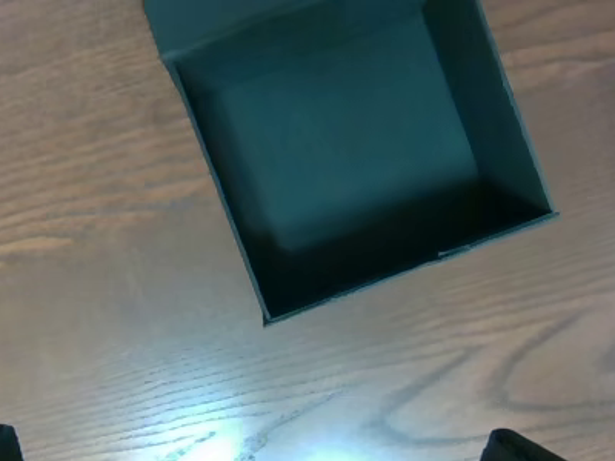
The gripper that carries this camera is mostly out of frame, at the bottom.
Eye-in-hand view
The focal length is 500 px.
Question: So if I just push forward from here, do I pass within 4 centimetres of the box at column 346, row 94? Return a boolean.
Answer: false

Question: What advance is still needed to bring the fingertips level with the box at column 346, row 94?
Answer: 34.1 centimetres ahead.

